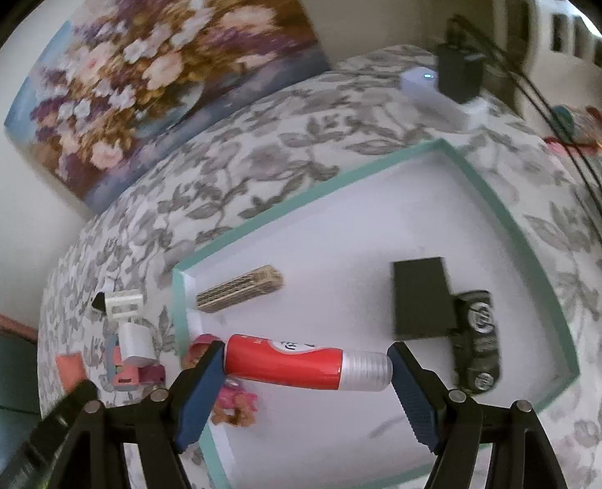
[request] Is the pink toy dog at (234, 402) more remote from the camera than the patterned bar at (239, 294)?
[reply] No.
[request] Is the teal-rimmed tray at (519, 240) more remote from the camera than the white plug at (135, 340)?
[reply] No.
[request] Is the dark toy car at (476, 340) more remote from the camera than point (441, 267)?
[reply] No.
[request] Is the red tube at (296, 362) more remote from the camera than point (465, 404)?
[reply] Yes.
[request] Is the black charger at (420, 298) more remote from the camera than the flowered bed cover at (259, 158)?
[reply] No.
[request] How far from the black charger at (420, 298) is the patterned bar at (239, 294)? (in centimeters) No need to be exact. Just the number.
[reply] 14
